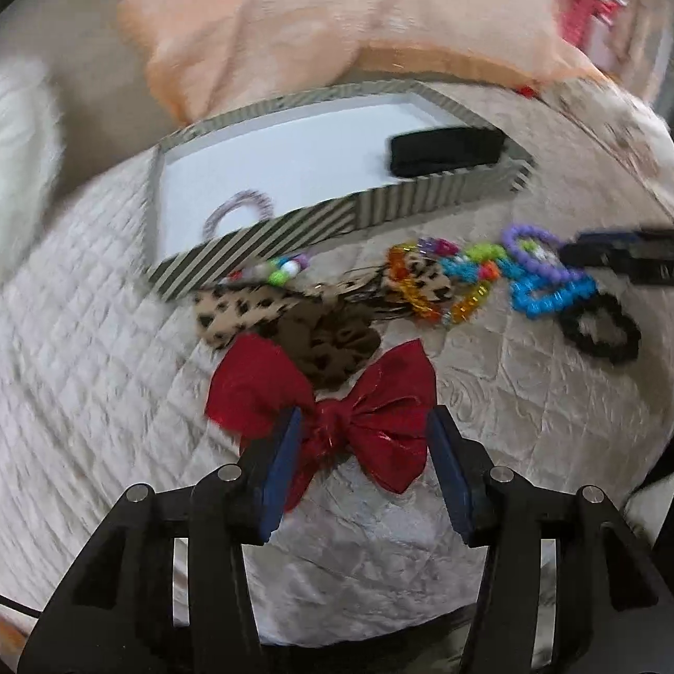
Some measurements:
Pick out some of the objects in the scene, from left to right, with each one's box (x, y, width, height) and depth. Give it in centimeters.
1. striped box: [147, 79, 387, 221]; 18.0 cm
2. red bow: [205, 334, 231, 176]; 13.8 cm
3. brown scrunchie: [260, 300, 120, 90]; 15.9 cm
4. orange beaded bracelet: [388, 244, 102, 83]; 18.3 cm
5. purple beaded bracelet: [501, 224, 85, 61]; 20.7 cm
6. blue beaded bracelet: [511, 274, 86, 45]; 17.6 cm
7. black hair tie: [557, 293, 85, 72]; 17.4 cm

